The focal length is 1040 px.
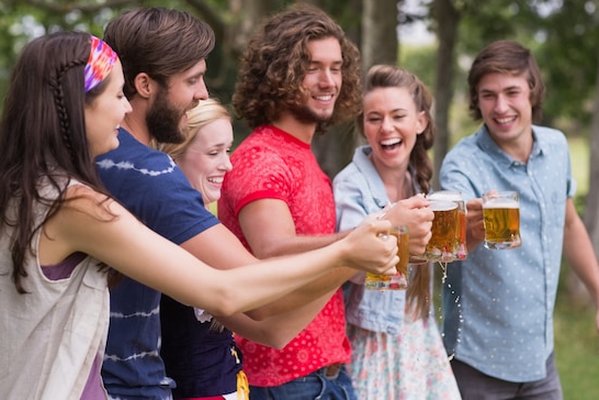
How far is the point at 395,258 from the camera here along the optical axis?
2.70m

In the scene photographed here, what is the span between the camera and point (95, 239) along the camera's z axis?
2.49 m

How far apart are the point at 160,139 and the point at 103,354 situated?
67 centimetres

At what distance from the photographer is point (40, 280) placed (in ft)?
8.19

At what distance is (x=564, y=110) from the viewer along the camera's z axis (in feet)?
52.6

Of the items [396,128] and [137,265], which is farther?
[396,128]

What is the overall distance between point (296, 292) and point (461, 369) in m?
1.64

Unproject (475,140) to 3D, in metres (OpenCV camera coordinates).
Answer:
(0.74, -0.25, 4.37)

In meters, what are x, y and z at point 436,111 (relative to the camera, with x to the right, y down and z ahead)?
(1.58, -1.02, 12.03)

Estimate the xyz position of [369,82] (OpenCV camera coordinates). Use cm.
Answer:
(27, -46, 408)

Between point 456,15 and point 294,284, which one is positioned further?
point 456,15

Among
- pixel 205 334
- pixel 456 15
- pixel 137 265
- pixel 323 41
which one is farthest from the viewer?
pixel 456 15

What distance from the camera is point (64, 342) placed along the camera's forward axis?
251 cm

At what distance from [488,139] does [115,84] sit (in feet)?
7.00

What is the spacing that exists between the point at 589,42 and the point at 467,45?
363cm

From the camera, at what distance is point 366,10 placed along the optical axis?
901 centimetres

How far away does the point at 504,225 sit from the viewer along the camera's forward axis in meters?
3.62

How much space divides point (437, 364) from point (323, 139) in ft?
27.1

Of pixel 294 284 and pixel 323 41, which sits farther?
pixel 323 41

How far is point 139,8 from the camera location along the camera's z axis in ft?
9.95

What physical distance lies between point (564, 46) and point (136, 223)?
12.5 metres

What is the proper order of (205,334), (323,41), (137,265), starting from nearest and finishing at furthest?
(137,265)
(205,334)
(323,41)

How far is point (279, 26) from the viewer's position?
12.5ft
